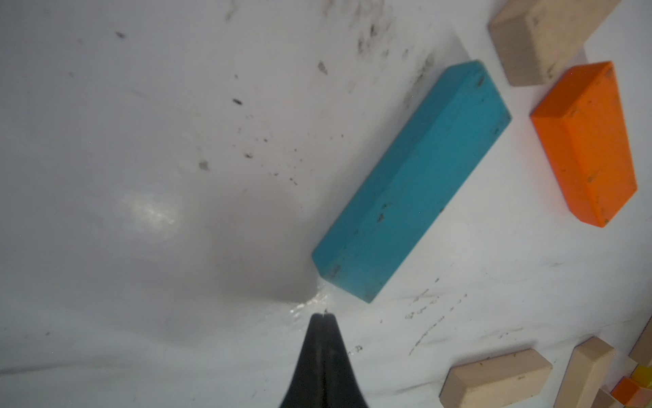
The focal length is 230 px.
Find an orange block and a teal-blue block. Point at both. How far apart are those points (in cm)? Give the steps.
Orange block: pixel (578, 119), depth ≈ 10.0 cm
Teal-blue block: pixel (460, 119), depth ≈ 8.0 cm
Offset in the image plane ≈ 6.4 cm
Depth offset = 10.0 − 8.0 = 2.0 cm
Total distance = √(offset in the image plane² + depth offset²) = √(6.4² + 2.0²) = 6.7 cm
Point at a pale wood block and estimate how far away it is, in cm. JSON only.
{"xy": [592, 356], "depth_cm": 20.0}
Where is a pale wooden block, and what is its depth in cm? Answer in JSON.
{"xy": [540, 31], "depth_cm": 8.0}
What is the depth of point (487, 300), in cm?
14.4
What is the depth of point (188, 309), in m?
0.088
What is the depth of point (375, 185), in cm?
8.5
